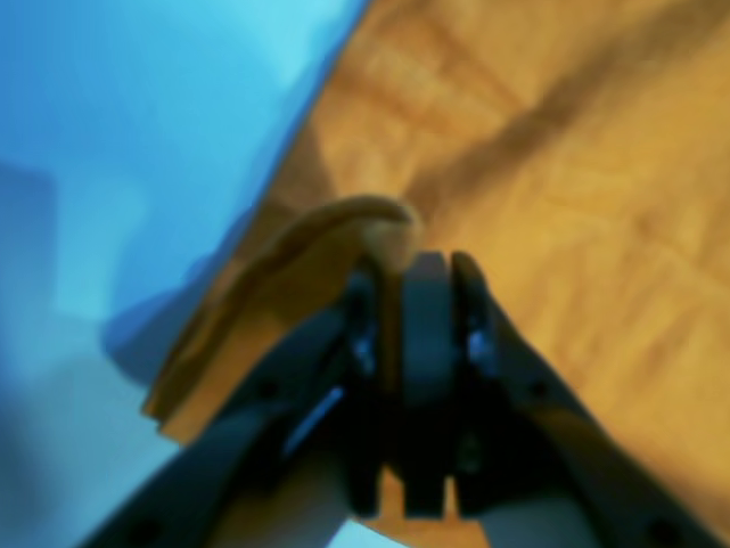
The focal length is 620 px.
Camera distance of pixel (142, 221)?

approximately 14.7 cm

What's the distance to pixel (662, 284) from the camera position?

approximately 15.9 cm

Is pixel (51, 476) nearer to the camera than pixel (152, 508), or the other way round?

pixel (152, 508)

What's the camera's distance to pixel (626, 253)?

approximately 15.8 cm

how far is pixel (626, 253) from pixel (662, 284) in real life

approximately 1.3 cm

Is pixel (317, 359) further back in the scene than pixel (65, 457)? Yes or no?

no

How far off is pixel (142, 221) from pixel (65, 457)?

approximately 6.0 cm

